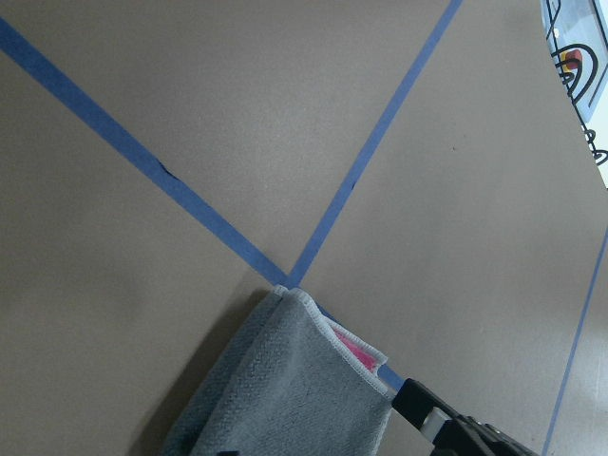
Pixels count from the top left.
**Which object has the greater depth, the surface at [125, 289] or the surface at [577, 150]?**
the surface at [577, 150]

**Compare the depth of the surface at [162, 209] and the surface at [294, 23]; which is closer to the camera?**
the surface at [162, 209]

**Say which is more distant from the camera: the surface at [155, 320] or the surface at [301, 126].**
the surface at [301, 126]

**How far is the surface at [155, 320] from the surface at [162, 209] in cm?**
approx. 5.4 cm

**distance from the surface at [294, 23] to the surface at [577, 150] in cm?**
approx. 41.6 cm

